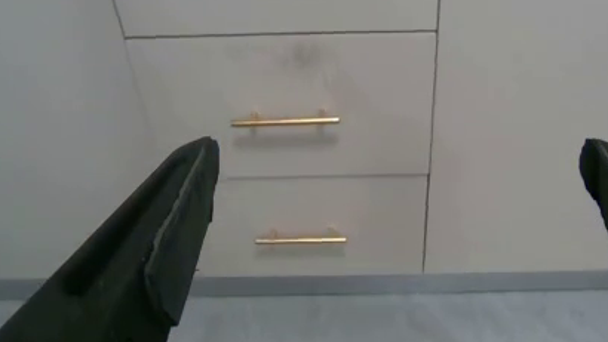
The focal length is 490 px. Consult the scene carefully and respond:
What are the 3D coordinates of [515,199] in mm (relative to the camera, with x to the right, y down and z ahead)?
(354, 47, 776)

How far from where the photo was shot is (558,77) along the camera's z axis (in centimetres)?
64.3

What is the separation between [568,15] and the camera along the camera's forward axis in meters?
0.59

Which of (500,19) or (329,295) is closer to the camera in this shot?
(500,19)

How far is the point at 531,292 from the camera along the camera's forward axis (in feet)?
2.94

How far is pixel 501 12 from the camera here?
0.60 m

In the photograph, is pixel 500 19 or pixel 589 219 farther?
pixel 589 219

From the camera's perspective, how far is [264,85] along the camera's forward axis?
68.9cm

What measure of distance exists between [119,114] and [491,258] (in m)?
0.67

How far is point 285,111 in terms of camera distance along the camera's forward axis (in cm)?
71.3

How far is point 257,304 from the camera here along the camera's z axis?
0.94 m

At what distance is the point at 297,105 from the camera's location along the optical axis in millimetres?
706

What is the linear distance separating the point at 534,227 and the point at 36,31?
812mm

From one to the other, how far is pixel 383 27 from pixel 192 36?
0.821ft

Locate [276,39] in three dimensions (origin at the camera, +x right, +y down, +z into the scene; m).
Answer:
(-0.034, -0.174, 0.646)

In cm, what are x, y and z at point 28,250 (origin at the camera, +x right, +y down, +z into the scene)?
(-49.7, 14.6, 95.9)

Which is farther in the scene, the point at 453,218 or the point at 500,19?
the point at 453,218

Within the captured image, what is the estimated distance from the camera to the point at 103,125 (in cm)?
75.8

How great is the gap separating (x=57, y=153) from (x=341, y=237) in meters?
0.47

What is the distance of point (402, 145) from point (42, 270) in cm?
73.5

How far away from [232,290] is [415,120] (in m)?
0.51
